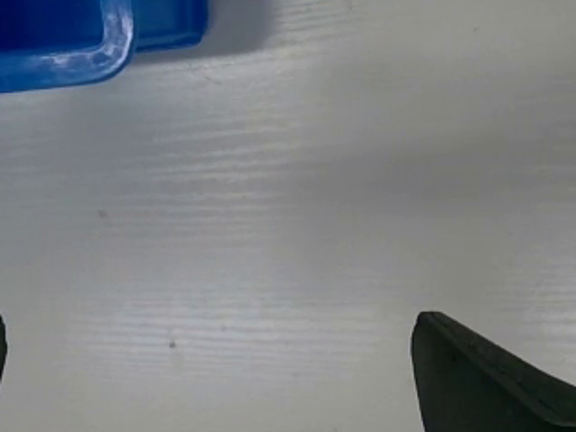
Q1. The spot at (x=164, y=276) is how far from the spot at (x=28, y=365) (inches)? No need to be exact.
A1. approx. 3 inches

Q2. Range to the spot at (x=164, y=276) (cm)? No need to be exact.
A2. approx. 29 centimeters

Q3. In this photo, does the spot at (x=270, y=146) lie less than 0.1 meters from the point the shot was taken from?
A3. no

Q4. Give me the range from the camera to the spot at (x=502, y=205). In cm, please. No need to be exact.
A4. approx. 26 centimeters

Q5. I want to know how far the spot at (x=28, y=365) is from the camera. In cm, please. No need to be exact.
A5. approx. 32 centimeters

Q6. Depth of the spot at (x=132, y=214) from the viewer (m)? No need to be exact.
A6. approx. 0.28 meters

